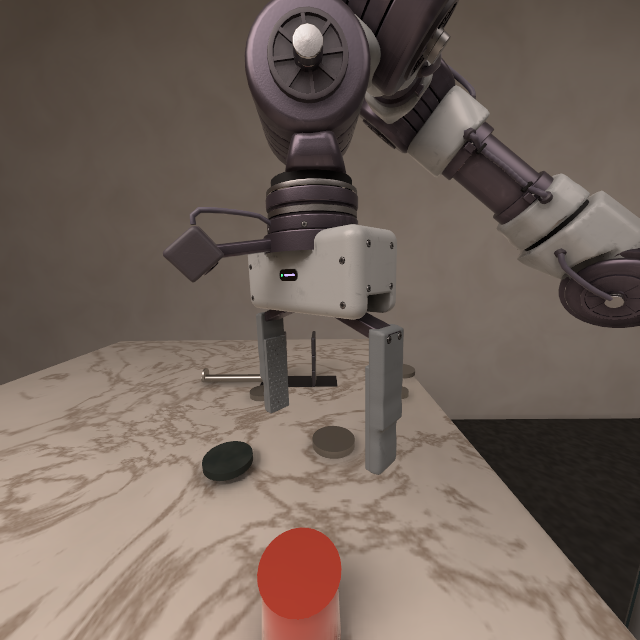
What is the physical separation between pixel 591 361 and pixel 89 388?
10.528ft

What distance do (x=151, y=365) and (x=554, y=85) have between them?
294.1 cm

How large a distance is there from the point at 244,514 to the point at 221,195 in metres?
2.052

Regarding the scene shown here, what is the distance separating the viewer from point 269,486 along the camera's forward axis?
46.9 centimetres

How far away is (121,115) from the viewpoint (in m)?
1.875

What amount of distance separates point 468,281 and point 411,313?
0.487 metres

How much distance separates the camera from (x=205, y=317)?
2140mm

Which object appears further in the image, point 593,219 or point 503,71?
point 503,71

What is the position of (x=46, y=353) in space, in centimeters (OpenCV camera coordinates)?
(-222.3, 27.2, 220.6)

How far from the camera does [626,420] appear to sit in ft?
7.375

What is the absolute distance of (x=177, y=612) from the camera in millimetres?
298

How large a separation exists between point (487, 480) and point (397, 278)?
5.675 ft

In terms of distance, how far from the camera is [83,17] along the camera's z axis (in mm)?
1768

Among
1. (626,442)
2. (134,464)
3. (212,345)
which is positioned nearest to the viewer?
(134,464)

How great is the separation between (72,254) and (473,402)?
337.4 centimetres

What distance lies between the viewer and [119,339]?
2179 millimetres

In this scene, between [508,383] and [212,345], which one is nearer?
[212,345]

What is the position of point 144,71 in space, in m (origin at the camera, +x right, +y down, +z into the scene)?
(-1.179, -1.670, 1.824)

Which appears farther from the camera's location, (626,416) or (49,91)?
(626,416)

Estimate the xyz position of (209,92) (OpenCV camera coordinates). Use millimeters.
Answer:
(-751, -1546, 1845)

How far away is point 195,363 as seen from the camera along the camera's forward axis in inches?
42.68

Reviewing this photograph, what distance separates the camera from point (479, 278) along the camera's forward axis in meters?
2.068

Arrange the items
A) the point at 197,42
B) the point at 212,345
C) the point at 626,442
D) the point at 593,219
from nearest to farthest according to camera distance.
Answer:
1. the point at 593,219
2. the point at 212,345
3. the point at 197,42
4. the point at 626,442
